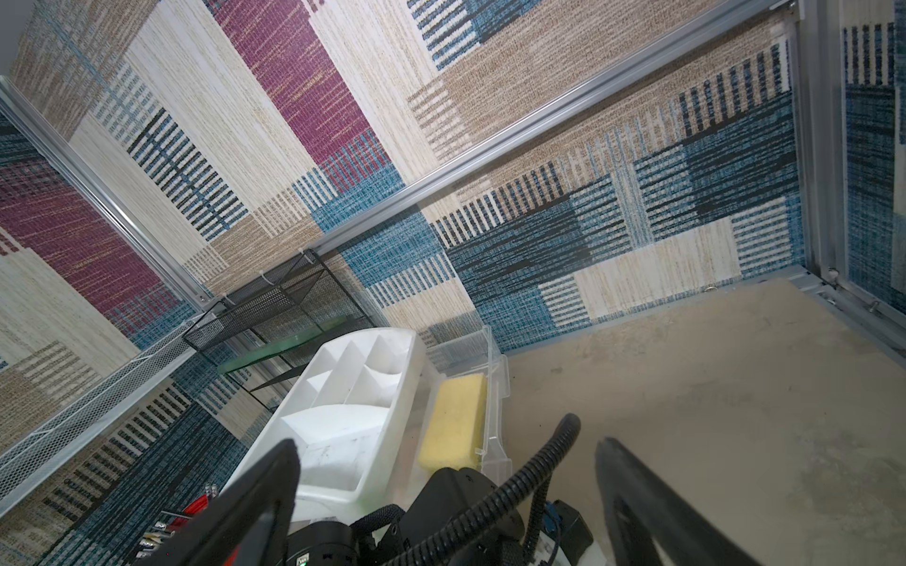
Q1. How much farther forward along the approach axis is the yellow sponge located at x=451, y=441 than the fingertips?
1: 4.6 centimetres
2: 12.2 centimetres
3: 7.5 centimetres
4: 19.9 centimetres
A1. 4: 19.9 centimetres

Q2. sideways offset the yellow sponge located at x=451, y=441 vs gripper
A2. 0.2 centimetres right

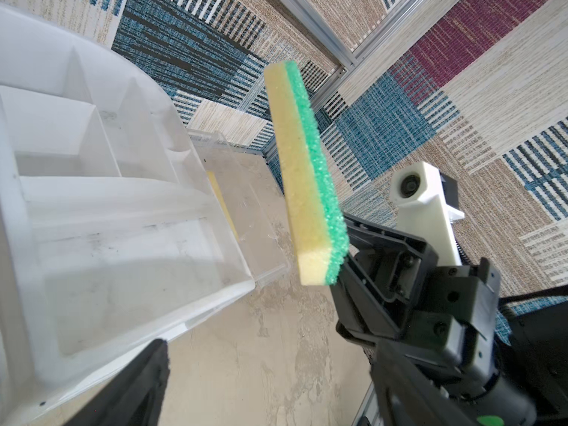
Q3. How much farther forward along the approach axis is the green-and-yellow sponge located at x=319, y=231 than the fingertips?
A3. 3.1 centimetres

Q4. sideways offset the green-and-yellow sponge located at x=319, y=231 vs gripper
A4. 1.9 centimetres right

